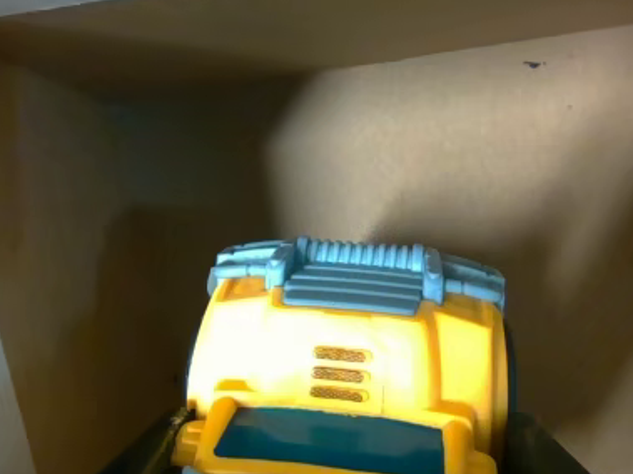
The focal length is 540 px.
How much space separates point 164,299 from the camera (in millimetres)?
176

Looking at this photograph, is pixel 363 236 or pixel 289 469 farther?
pixel 363 236

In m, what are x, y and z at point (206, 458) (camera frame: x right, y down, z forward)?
(-0.016, 0.032, 0.078)

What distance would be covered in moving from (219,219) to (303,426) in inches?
4.05

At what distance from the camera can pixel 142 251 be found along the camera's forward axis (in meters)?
0.17

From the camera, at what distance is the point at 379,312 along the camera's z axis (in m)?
0.09

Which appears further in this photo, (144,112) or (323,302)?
(144,112)

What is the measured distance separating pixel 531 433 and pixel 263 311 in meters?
0.05

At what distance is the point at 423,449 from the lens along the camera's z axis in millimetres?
78

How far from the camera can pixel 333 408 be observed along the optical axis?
0.08 metres

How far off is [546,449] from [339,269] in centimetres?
4.3

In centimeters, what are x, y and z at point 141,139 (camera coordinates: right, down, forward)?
(-5.4, -3.0, 17.1)

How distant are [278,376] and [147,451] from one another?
0.071 feet

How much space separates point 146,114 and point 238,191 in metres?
0.04

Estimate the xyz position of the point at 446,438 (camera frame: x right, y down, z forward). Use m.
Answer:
(0.020, 0.030, 0.079)

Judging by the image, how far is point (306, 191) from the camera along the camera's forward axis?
0.570ft

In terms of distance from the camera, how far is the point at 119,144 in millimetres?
170

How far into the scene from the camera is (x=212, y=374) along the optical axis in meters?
0.09

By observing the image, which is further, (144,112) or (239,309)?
(144,112)

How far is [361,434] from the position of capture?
8.0 centimetres
